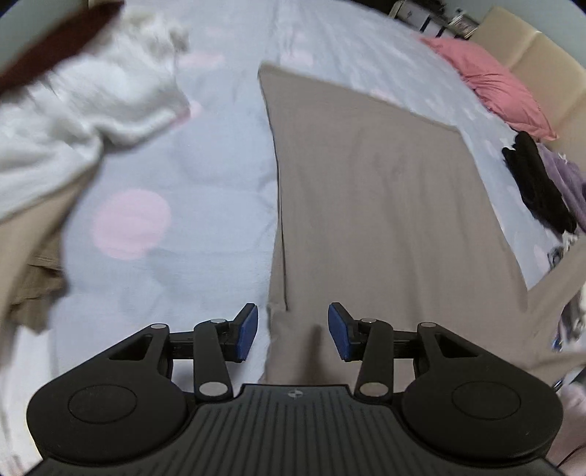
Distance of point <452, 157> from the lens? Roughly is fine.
That's 16 inches.

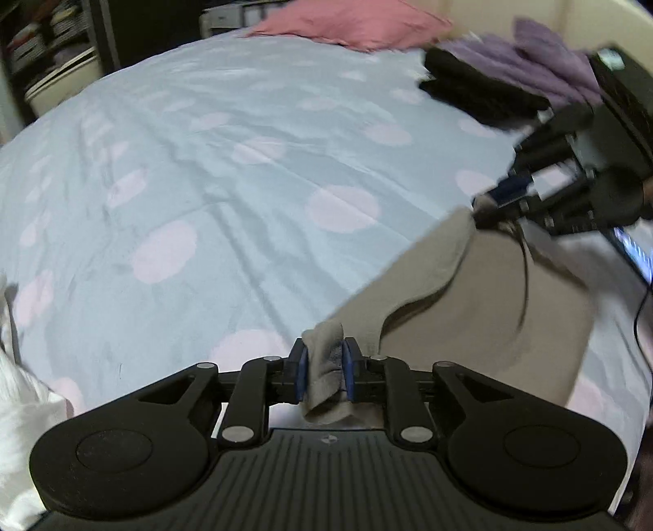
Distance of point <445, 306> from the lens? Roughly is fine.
That's 7 inches.

